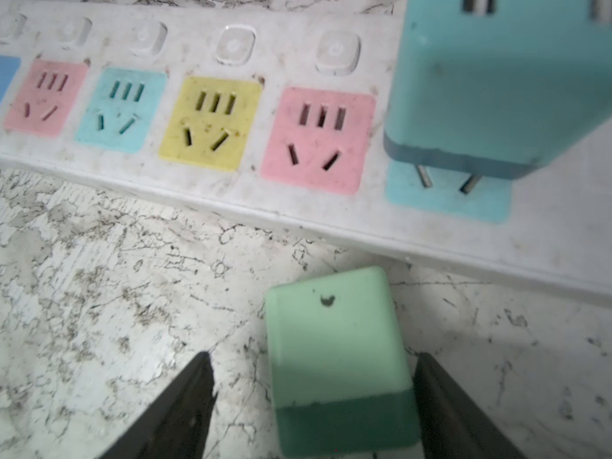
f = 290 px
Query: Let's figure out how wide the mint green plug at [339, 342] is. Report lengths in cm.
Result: That'd be about 3.9 cm.
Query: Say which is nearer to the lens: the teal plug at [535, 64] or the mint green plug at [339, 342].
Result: The teal plug is the nearer one.
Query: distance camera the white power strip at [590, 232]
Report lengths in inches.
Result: It's about 3.0 in away.
